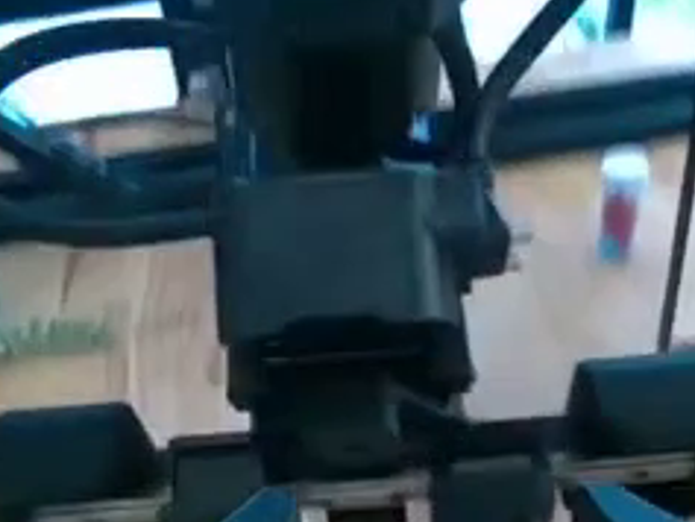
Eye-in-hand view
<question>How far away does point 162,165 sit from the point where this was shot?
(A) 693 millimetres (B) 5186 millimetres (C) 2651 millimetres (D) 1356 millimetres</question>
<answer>(A)</answer>
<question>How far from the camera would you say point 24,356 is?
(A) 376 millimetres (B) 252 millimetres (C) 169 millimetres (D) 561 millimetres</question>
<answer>(D)</answer>
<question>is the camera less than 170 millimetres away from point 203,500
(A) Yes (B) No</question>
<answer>(B)</answer>
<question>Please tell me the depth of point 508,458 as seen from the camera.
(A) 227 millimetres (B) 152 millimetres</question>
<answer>(A)</answer>
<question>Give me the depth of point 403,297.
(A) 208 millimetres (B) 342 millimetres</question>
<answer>(A)</answer>
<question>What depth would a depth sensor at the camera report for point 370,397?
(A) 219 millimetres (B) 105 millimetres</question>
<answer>(A)</answer>
